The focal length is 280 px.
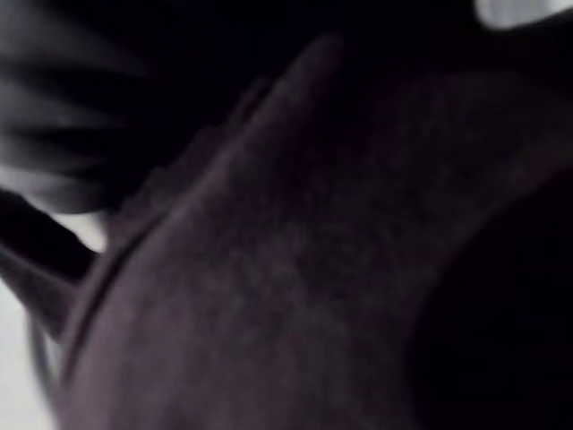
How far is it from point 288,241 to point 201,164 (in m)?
0.029

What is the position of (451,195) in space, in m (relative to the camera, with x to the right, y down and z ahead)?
(0.035, -0.007, 0.058)

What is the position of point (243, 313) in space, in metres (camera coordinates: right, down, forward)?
(-0.007, 0.016, 0.054)

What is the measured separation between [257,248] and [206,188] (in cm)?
1.9

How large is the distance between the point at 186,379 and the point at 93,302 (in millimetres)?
31

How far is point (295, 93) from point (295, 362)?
58 mm

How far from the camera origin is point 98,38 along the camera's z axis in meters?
0.052

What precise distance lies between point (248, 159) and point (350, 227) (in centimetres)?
2.7

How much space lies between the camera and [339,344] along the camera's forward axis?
5.1cm

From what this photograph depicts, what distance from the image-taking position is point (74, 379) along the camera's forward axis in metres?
0.067

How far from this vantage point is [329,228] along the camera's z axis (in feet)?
0.204

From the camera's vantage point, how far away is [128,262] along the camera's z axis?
68 millimetres

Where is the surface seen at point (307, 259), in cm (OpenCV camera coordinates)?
(0.6, 0.6, 6.0)

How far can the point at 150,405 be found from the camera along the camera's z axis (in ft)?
0.206

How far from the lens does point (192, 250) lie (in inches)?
2.43

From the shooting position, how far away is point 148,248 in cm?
6.6

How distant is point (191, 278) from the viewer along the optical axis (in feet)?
0.202
